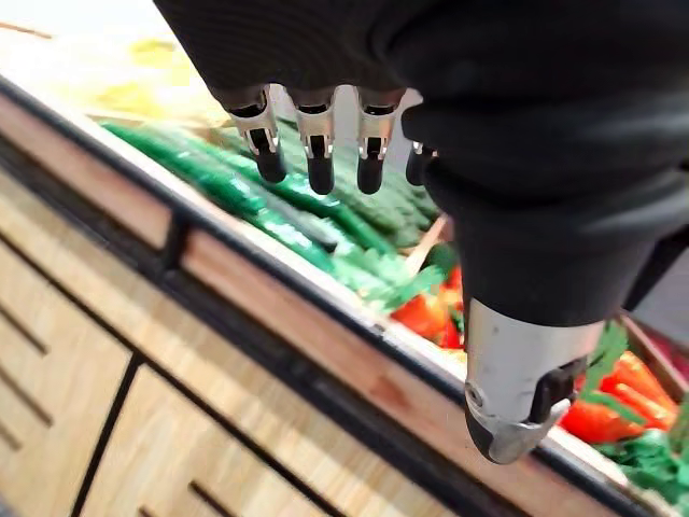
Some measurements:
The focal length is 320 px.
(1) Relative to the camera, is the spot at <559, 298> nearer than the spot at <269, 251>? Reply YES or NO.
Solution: YES.
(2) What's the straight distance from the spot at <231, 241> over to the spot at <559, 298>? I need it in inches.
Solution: 11.6 inches.
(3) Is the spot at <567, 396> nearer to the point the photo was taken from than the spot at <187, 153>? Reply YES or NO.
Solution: YES.
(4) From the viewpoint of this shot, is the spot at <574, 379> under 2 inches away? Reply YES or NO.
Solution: NO.
